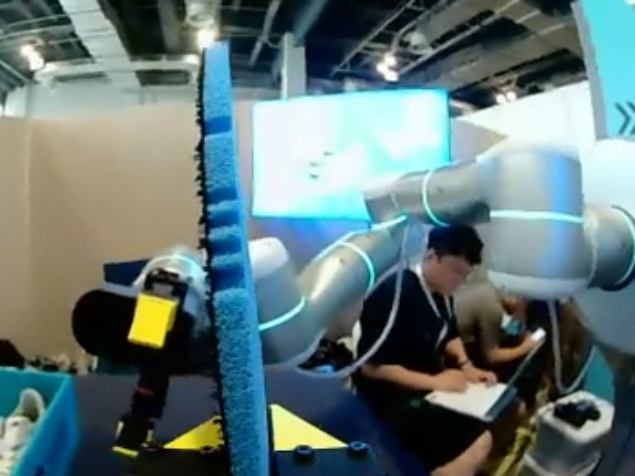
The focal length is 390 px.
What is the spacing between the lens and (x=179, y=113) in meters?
2.203

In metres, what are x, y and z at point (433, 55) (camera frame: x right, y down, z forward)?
(2.267, -3.396, 6.454)

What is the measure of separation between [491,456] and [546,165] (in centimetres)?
116.0

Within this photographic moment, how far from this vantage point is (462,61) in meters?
6.431

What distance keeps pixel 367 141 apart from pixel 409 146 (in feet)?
0.697

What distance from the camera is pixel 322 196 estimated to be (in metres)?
1.973

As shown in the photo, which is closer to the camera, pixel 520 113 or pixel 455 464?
pixel 455 464

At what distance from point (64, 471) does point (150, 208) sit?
6.471 feet

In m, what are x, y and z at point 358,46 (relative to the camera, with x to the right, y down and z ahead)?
(0.852, -3.491, 6.441)

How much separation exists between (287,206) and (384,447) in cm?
151.3

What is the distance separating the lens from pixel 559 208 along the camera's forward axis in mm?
354

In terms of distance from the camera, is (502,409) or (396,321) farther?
(396,321)

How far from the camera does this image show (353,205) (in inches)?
75.30

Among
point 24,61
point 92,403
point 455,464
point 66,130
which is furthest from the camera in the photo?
point 24,61

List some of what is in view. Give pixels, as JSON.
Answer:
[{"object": "insole", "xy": [225, 363]}]

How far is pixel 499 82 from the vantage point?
706.4cm

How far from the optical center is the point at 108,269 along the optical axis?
1.500 metres

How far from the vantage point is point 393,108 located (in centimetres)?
179.2
